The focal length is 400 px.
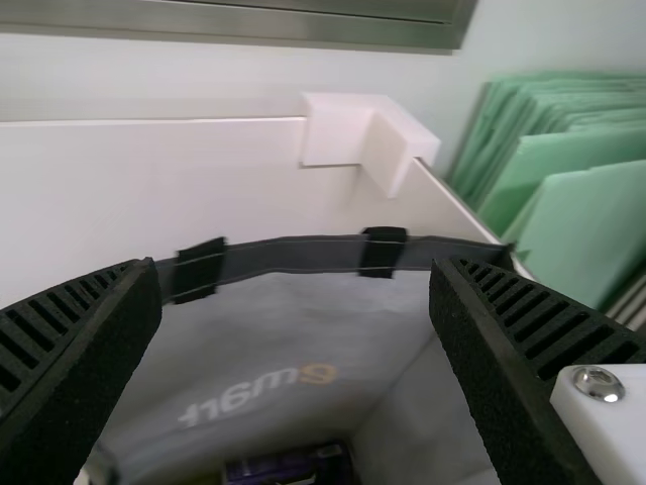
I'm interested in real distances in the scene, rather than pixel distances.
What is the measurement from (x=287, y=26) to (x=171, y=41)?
0.13 meters

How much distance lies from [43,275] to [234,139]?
0.750 ft

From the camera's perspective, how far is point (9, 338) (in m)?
0.07

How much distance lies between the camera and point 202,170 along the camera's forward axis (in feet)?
1.18

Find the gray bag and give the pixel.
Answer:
(304, 323)

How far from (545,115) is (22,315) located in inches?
23.19

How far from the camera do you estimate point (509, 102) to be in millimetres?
557

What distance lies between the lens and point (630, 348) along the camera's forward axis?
0.07 metres

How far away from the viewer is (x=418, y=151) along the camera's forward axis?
33.7 centimetres

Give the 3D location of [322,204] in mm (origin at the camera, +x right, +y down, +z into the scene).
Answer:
(-1, -41, 440)

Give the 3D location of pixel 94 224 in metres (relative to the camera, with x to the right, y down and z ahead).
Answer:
(-0.210, -0.015, 0.360)

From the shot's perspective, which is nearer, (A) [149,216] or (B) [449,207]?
(B) [449,207]

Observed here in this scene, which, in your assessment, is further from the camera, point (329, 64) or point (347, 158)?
point (329, 64)

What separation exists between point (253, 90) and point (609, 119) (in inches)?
17.89

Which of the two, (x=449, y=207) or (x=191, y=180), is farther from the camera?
(x=191, y=180)

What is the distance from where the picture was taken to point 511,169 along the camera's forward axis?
1.551 feet

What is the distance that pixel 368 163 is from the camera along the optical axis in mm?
385

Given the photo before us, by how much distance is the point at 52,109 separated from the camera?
1.418 feet
